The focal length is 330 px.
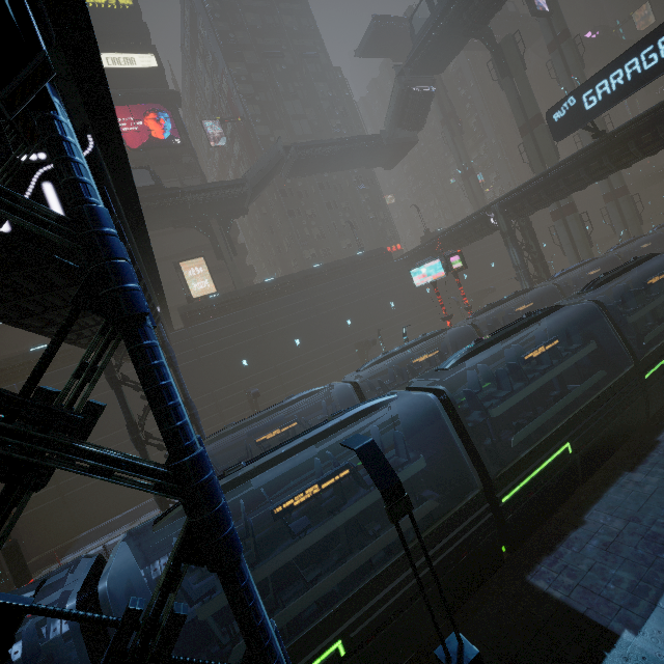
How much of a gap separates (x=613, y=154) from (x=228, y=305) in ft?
99.2

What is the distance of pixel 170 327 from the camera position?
2670 cm

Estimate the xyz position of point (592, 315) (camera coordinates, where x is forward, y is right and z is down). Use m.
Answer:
(12.47, 9.80, -0.60)

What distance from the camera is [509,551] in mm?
9000

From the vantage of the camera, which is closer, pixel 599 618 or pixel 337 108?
pixel 599 618

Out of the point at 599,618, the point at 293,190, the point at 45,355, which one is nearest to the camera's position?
the point at 45,355

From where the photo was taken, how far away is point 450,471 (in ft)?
30.5

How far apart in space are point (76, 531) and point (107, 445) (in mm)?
6166

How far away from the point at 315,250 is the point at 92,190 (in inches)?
1698

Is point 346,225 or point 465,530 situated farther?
point 346,225

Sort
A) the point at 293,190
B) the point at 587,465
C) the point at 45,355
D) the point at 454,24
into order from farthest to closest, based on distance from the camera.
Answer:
the point at 293,190
the point at 454,24
the point at 587,465
the point at 45,355

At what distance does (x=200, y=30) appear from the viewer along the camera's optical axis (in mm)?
48031

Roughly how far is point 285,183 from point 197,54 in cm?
2823

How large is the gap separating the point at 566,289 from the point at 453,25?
88.1 feet

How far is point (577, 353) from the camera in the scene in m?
11.2

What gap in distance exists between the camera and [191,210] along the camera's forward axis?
3278 centimetres

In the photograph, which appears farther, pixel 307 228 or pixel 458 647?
pixel 307 228

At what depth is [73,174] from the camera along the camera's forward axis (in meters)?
3.71

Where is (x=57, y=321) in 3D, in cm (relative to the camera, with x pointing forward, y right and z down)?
(844, -697, -28)

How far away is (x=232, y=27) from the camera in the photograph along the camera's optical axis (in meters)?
47.2

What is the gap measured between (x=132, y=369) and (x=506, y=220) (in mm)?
33219

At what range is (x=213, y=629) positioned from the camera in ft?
24.1

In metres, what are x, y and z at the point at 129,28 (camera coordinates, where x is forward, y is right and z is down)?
(40.94, -25.01, -37.42)
